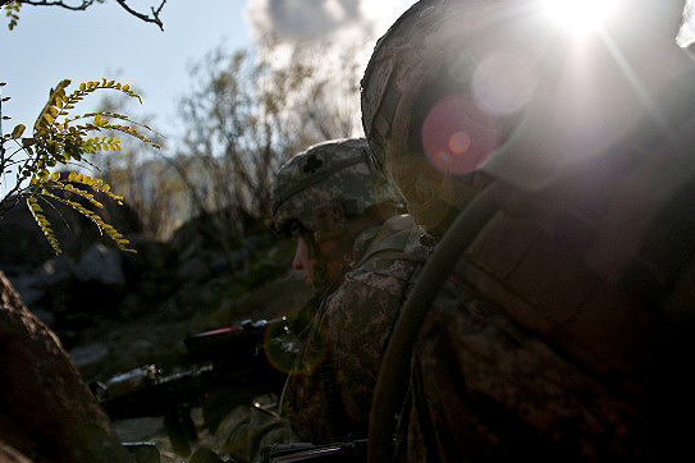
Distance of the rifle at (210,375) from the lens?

1.99m.

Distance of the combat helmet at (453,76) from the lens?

1.17m.

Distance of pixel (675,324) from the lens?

0.84m.

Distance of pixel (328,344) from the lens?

1.51m.

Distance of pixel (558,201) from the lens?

0.86m.

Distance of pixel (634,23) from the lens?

0.93m.

